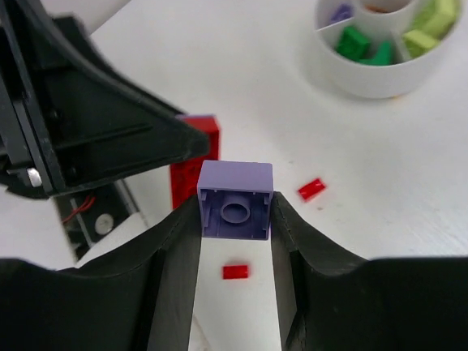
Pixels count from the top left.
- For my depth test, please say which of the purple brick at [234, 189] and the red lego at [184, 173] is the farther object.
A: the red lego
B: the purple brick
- A
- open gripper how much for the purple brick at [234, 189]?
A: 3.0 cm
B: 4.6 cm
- A
